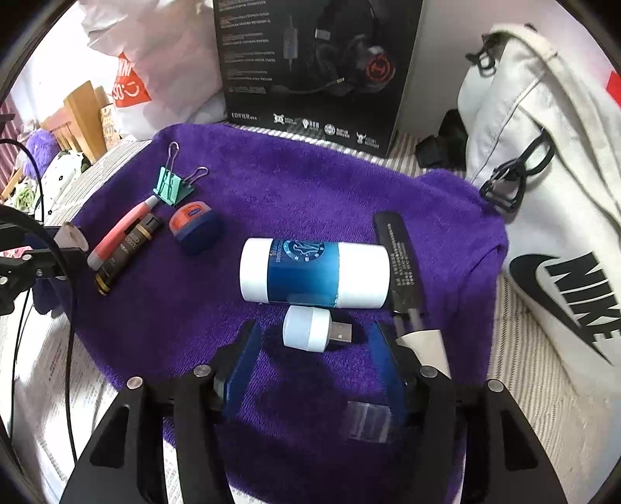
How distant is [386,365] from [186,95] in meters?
0.332

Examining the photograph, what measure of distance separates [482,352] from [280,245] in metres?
0.123

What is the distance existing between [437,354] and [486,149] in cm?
14.3

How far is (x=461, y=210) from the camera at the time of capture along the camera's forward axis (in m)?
0.147

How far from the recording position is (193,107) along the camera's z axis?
227mm

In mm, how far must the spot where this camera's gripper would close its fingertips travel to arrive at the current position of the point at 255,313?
38

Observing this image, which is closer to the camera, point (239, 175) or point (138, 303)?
point (138, 303)

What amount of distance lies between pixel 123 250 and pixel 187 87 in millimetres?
209

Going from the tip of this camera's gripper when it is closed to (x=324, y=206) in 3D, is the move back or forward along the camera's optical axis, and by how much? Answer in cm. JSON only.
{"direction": "forward", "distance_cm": 5.0}

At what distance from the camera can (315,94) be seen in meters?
0.195

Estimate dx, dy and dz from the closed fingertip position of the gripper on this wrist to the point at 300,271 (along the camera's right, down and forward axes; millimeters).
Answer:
(-8, -33, -16)

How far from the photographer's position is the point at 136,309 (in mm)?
130

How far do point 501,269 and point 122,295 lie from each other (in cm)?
29.8

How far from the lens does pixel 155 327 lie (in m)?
0.125

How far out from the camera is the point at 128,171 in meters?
0.171

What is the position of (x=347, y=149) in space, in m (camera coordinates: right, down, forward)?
(0.035, -0.126, 0.237)

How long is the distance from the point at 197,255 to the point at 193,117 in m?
0.222

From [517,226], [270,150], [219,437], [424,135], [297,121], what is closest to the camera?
[219,437]

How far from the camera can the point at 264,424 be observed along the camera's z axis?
0.340ft

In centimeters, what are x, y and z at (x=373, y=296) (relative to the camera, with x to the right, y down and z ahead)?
(2.9, 1.6, 11.6)

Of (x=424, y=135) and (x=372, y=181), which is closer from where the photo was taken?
(x=372, y=181)

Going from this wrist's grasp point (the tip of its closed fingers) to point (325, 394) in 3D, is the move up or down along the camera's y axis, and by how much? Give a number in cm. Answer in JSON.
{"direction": "down", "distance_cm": 3.3}

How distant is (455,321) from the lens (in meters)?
0.130

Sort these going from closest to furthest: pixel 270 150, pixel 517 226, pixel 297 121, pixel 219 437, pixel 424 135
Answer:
pixel 219 437 → pixel 517 226 → pixel 270 150 → pixel 297 121 → pixel 424 135

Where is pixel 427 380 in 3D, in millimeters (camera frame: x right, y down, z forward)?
(38, 40, 68)

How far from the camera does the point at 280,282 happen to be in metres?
0.114

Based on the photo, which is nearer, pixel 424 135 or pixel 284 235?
pixel 284 235
